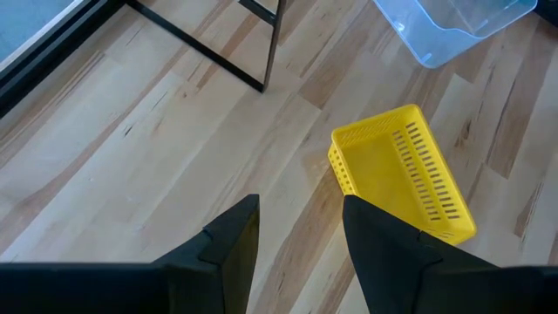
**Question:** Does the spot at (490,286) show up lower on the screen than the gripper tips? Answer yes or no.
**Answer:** Yes

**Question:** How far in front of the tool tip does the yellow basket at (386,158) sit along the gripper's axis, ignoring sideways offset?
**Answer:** 241mm

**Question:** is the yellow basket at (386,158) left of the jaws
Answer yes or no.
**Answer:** No

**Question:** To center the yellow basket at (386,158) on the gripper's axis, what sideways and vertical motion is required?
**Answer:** 123mm right / 65mm down

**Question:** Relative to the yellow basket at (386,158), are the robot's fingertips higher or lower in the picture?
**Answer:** Lower

